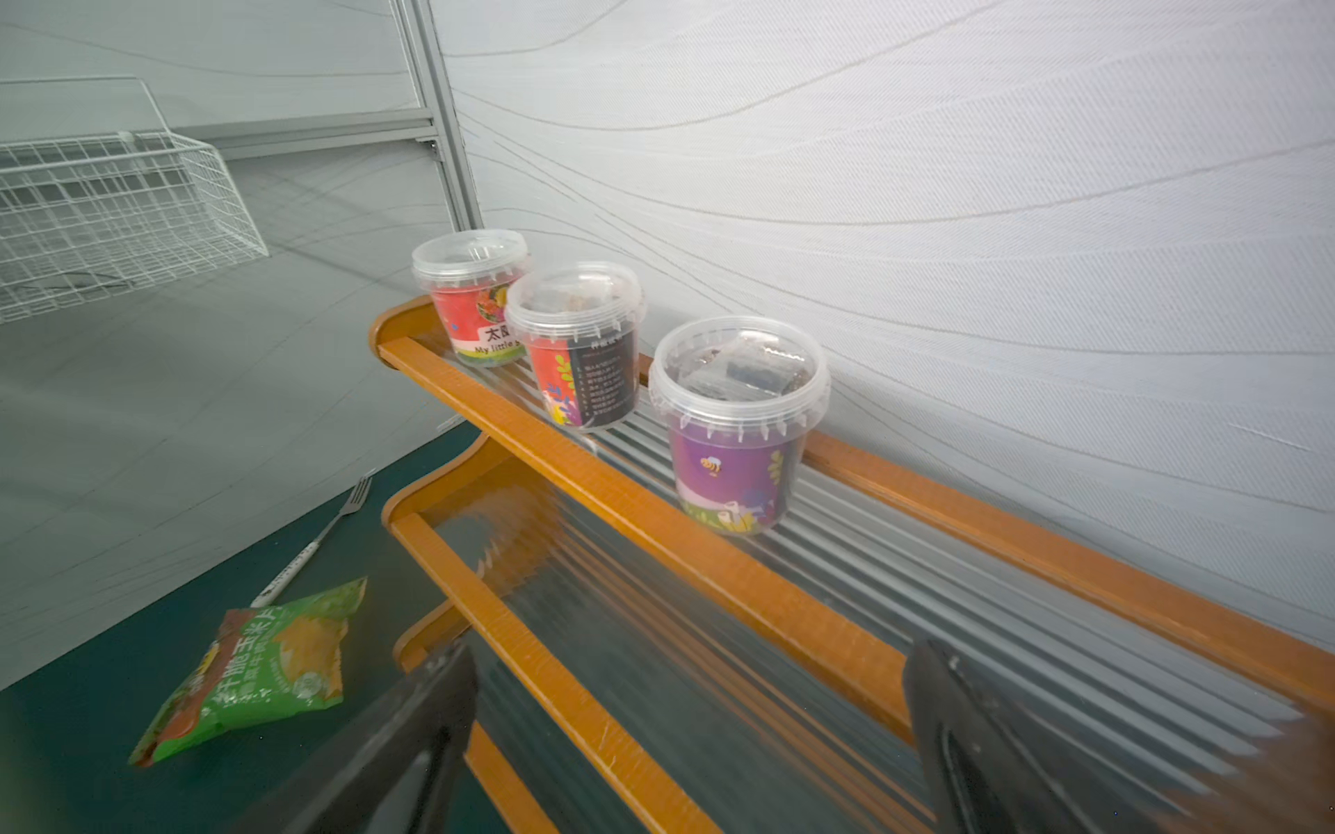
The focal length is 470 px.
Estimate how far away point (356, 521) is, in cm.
59.5
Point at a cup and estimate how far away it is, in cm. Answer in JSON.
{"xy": [739, 374], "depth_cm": 18.9}
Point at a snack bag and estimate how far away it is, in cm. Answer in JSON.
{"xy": [266, 675], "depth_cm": 40.5}
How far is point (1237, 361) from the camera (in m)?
0.29
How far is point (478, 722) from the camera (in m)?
0.41
